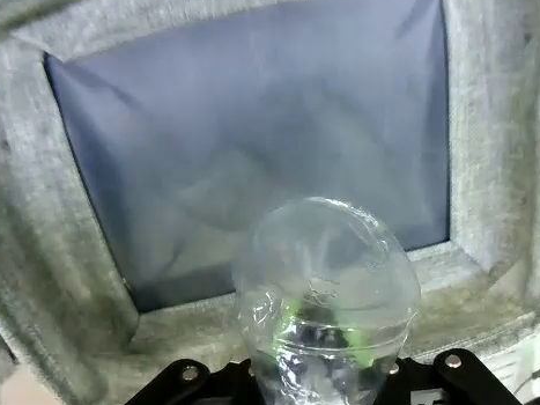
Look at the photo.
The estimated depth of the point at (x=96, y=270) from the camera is 0.235 meters.
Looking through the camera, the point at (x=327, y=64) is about 0.202 meters away.
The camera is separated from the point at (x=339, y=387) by 0.097 meters.
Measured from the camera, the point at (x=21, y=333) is 0.171 meters away.
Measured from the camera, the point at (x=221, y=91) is 0.204 meters away.
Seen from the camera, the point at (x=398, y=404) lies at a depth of 0.093 meters.
